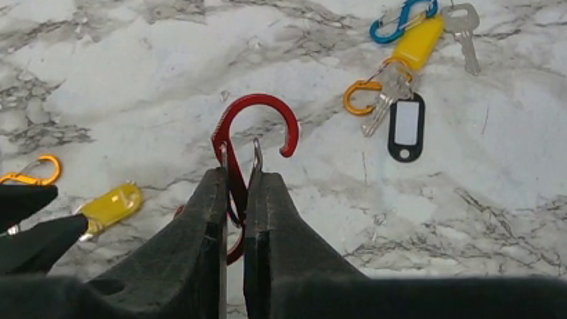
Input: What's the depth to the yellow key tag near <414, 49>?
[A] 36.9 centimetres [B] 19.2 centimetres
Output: A
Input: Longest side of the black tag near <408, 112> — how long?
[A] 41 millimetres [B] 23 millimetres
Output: A
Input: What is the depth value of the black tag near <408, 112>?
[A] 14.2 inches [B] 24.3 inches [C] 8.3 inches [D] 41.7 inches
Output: A
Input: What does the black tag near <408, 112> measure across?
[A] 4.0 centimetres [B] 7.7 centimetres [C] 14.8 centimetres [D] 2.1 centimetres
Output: D
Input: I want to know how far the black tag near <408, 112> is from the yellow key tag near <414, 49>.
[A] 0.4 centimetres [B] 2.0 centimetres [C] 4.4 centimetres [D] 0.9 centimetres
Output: C
